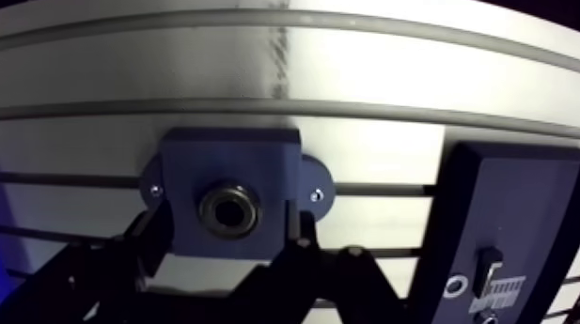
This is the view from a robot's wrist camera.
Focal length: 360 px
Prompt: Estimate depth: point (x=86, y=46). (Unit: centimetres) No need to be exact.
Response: 18

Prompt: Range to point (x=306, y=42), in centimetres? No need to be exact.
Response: 19

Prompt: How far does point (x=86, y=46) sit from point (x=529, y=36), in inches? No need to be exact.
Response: 11

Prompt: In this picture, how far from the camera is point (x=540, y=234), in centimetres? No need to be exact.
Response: 23

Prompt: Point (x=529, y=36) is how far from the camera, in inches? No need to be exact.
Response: 7

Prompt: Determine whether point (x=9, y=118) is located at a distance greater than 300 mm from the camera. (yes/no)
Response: No.

